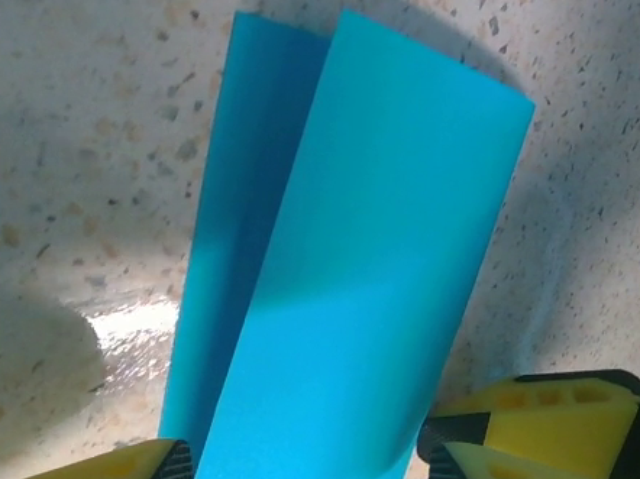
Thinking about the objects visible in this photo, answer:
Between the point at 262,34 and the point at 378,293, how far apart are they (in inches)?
2.59

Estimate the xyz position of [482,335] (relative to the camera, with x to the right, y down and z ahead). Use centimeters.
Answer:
(5.4, 3.2, 18.9)

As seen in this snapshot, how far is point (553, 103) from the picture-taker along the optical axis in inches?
6.55

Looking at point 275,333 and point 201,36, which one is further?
point 275,333

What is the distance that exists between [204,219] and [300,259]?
0.080 feet

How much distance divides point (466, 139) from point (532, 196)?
0.052m

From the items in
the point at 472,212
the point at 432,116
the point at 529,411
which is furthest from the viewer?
the point at 529,411

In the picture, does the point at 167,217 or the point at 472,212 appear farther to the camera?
the point at 472,212

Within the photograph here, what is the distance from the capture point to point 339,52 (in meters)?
0.104

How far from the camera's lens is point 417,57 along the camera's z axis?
117mm

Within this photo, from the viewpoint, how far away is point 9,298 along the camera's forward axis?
0.268ft

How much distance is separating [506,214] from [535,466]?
0.104 meters

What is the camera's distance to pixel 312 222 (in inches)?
4.50

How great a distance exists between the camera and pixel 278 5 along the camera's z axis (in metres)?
0.096

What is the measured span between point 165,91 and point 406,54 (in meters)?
0.051

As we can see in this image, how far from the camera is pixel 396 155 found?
0.122m

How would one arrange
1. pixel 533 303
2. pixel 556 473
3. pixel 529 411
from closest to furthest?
pixel 556 473
pixel 529 411
pixel 533 303

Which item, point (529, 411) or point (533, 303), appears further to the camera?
point (533, 303)

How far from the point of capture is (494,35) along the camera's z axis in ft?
0.449

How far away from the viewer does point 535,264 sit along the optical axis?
0.195 m

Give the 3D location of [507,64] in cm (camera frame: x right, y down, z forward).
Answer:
(4.7, -4.4, 14.5)

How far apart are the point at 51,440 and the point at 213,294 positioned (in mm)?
38

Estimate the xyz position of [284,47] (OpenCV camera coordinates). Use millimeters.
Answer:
(-6, -33, 99)
